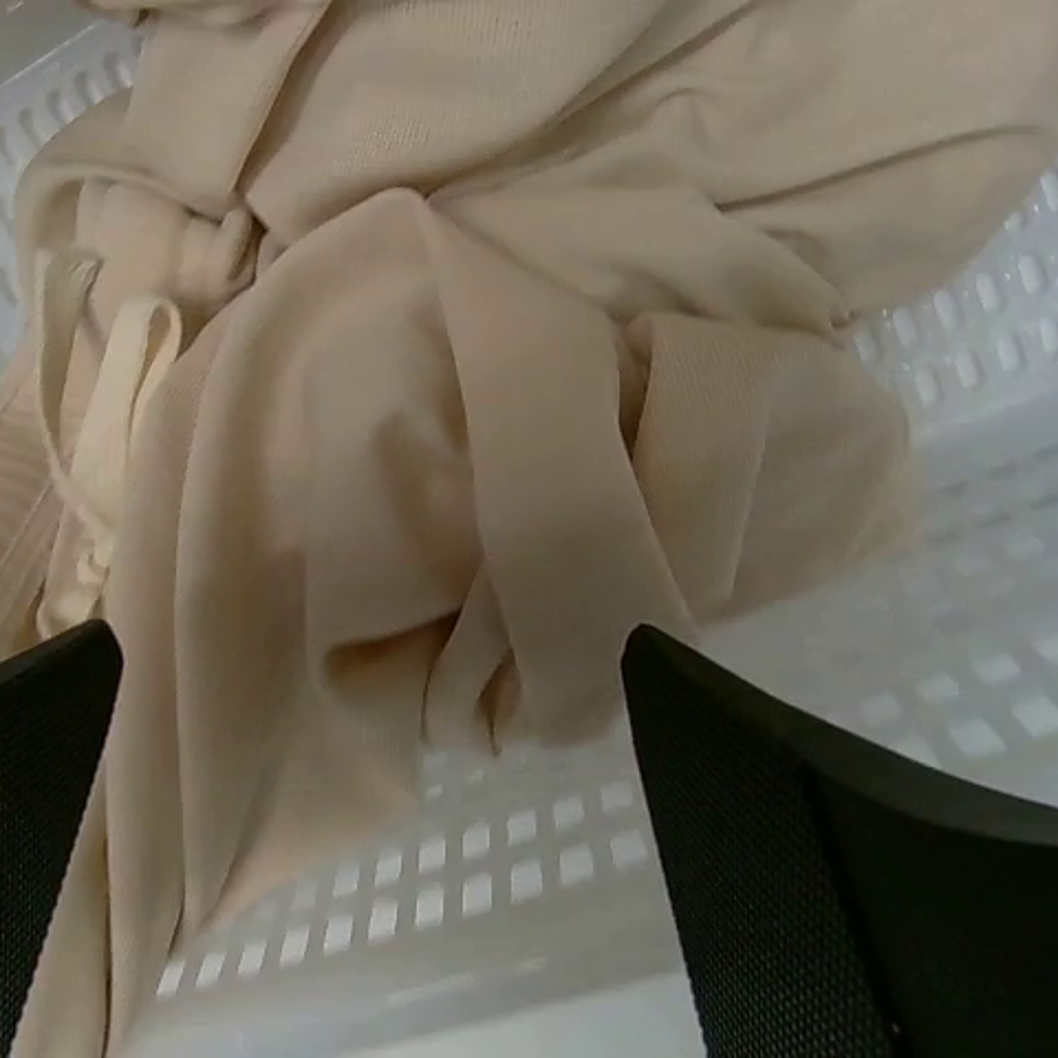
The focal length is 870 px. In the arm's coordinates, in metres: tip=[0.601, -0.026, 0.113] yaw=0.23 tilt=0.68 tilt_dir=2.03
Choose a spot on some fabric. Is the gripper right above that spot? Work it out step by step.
Fabric: pixel (430, 373)
Going straight down, the gripper lands at: (391, 602)
Offset right in the image ~ 0.006 m
Offset up in the image ~ 0.045 m
Image right, in the arm's axes = (cos(yaw), sin(yaw)) = (cos(0.23), sin(0.23)) = (0.974, 0.228)
Image up, in the arm's axes = (-sin(yaw), cos(yaw)) = (-0.228, 0.974)
Move = offset right * image right + offset up * image up = 0.006 * (0.974, 0.228) + 0.045 * (-0.228, 0.974) = (-0.004, 0.045) m
Goal = tip + move = (0.601, -0.026) + (-0.004, 0.045) = (0.597, 0.019) m
Distance to move = sqrt((-0.004)**2 + 0.045**2) = 0.045 m
Lined up (within 0.02 m)? 0.045 >= 0.02, so no
